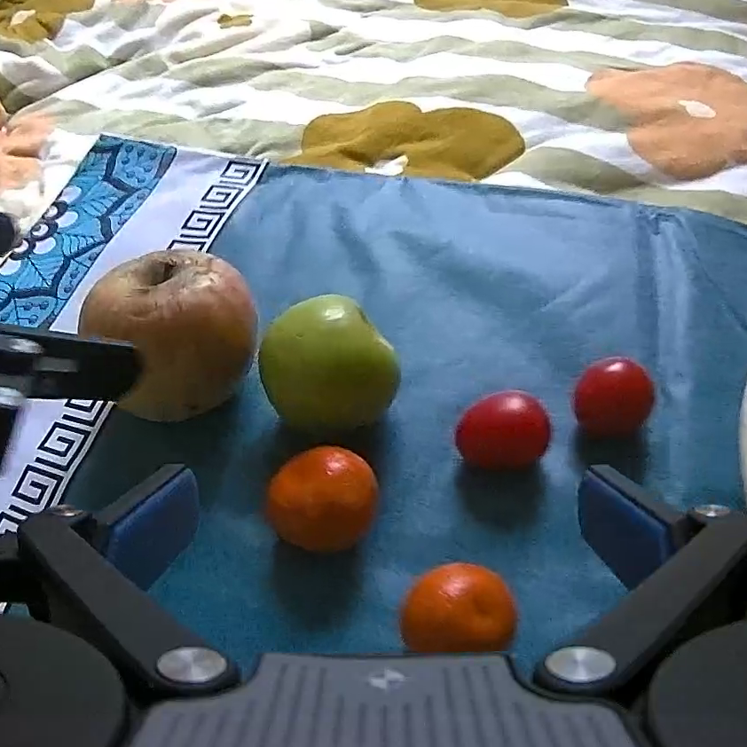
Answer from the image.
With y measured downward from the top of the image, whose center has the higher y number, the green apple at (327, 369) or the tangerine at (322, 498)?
The tangerine

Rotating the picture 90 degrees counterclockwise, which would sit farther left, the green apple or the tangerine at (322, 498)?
The green apple

